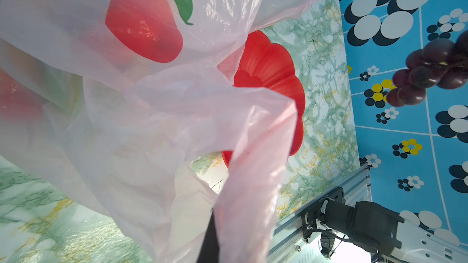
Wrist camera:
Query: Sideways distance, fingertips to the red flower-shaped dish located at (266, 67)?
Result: right 9.8cm
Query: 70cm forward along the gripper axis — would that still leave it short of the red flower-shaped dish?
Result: no
